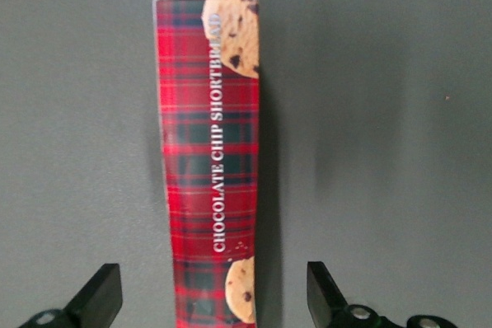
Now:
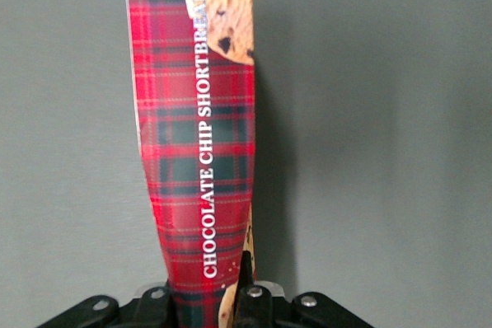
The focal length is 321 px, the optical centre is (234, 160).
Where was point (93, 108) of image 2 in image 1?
[67, 97]
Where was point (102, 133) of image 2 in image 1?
[76, 122]
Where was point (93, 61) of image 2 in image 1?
[66, 51]
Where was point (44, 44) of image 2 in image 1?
[16, 34]
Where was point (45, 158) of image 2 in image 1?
[20, 147]
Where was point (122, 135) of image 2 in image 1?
[96, 124]
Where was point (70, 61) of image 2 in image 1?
[43, 51]
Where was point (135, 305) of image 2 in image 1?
on the gripper
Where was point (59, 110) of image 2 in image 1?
[33, 100]
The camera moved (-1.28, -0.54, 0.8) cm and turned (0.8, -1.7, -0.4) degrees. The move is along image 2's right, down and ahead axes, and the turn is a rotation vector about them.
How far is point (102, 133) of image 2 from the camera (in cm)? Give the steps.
Same point in image 1: (76, 122)
Lens distortion: small
Without the rotation = (76, 122) rotated by (-0.8, 1.7, 0.4) degrees = (88, 126)
Shift in x = 88 - 102 = -14 px
Pixels from centre = 88 - 234 = -146 px
Depth = (focal length * move right - pixels from centre * move ahead) / shift = (321 * (-1.28) - (-146) * 0.8) / (-14) = (-410.88 - (-116.8)) / (-14) = -294.08 / (-14) = 21.0 cm
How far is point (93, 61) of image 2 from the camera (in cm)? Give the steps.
Same point in image 1: (66, 51)
Lens distortion: small
Without the rotation = (66, 51) rotated by (-0.8, 1.7, 0.4) degrees = (79, 56)
Shift in x = 79 - 93 = -14 px
Pixels from centre = 79 - 234 = -155 px
Depth = (focal length * move right - pixels from centre * move ahead) / shift = (321 * (-1.28) - (-155) * 0.8) / (-14) = (-410.88 - (-124)) / (-14) = -286.88 / (-14) = 20.5 cm
